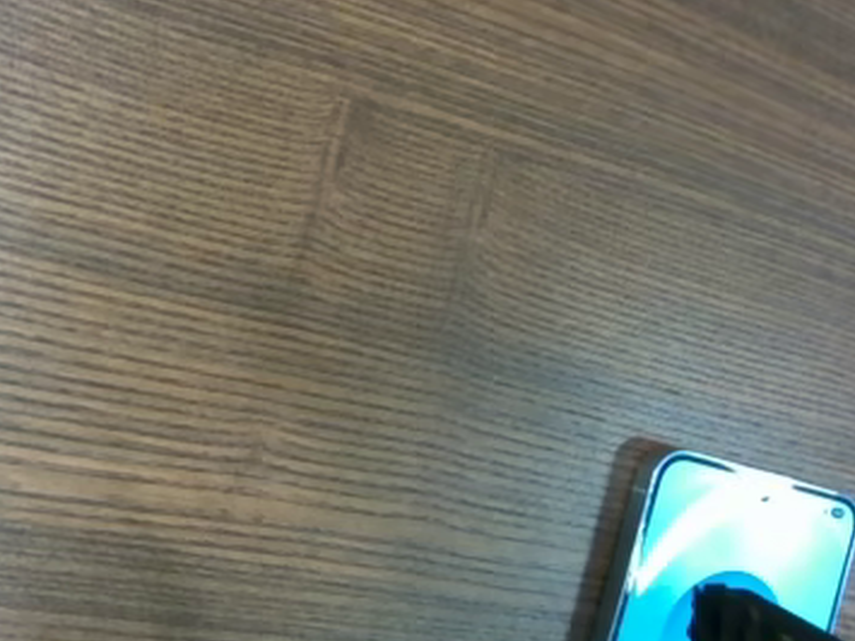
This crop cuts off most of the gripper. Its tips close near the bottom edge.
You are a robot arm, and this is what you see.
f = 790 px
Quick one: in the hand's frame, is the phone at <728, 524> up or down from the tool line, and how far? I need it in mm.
It's 56 millimetres down in the gripper's frame.
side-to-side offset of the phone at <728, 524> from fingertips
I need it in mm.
Roughly 100 millimetres right for the phone at <728, 524>.
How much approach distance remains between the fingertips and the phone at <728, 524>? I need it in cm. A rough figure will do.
9 centimetres forward.
